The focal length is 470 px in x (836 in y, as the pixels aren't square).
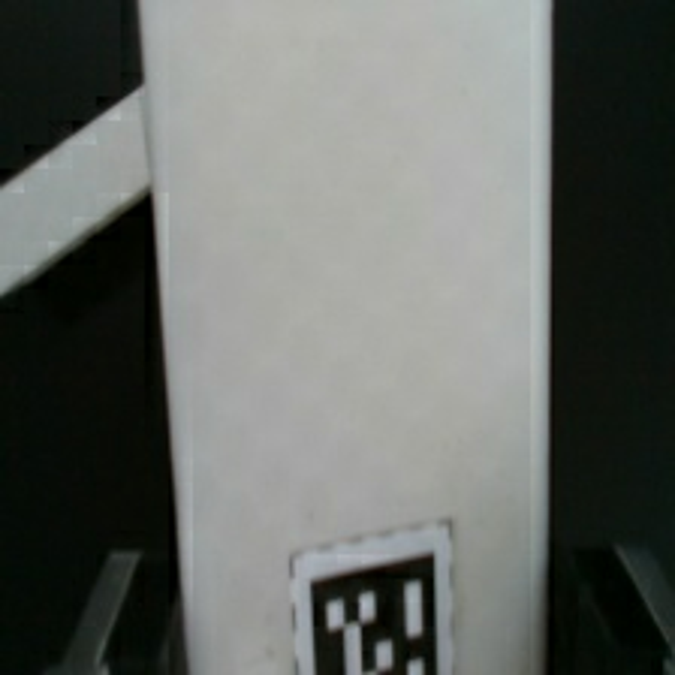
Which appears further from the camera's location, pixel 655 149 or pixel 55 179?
pixel 655 149

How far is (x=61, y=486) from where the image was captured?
229 millimetres

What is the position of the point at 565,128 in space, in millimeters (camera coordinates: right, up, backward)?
(112, 58, -240)

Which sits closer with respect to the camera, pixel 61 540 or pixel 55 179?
pixel 55 179

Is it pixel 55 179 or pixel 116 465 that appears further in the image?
pixel 116 465

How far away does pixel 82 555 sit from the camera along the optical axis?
23.4cm

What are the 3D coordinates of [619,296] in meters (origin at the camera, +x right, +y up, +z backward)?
(0.147, 0.011, -0.254)

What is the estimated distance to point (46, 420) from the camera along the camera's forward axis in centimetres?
22.5

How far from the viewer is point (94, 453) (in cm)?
22.9

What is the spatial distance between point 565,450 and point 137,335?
22.4 cm

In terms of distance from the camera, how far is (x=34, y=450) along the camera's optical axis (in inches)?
8.88

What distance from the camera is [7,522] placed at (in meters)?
0.228

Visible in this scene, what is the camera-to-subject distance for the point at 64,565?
0.234 m

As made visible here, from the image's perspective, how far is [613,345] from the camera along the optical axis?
0.842ft

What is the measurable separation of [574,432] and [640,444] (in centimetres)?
3.9

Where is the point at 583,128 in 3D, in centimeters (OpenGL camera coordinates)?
(12.2, 5.8, -24.2)

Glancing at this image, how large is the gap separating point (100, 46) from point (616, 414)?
0.910 feet

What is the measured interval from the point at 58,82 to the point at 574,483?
0.279 meters

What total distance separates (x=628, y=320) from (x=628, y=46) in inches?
3.14

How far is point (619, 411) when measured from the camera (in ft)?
0.855

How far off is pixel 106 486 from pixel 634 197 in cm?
27.9
